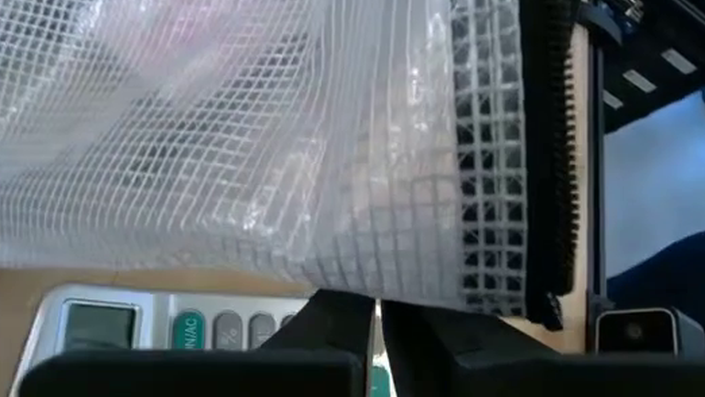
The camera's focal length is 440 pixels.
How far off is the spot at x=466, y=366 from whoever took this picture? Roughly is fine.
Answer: 2 in, roughly.
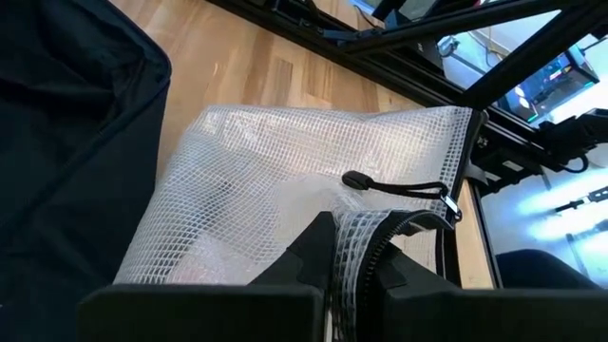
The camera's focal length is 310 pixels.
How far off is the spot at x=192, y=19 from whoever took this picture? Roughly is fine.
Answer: 15 in, roughly.
